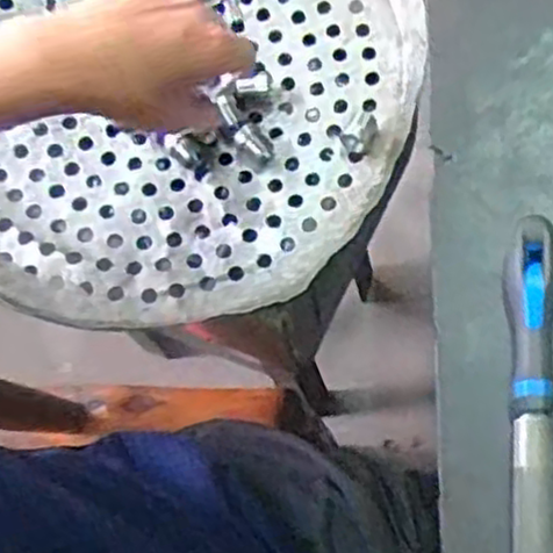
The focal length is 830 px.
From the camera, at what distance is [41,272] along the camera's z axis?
0.58m

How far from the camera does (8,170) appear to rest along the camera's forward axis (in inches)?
24.25

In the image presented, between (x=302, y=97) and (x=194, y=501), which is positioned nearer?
(x=194, y=501)

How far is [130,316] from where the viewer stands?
0.56 meters

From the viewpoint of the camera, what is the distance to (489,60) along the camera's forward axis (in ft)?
1.80

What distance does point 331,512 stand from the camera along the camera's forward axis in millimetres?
576

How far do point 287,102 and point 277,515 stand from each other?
0.29 metres

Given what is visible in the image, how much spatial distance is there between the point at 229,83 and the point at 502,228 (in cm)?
22.3

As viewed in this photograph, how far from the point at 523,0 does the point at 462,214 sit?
0.538 feet

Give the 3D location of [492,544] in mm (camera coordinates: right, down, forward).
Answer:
(116, 145, 426)

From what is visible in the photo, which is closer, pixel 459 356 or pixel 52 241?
pixel 459 356

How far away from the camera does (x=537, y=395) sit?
43.4cm

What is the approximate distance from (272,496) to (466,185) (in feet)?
0.85

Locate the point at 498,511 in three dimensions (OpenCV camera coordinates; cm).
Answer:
(12.0, 12.8, 43.0)

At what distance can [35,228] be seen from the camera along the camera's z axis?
59.9 centimetres

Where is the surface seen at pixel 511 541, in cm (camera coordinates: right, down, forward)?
(12.6, 14.3, 42.2)

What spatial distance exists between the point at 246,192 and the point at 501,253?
0.634 ft

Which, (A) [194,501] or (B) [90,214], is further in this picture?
(B) [90,214]

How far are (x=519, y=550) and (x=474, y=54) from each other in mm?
323

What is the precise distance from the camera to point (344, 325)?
1.10 meters

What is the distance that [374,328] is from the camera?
109.7 centimetres
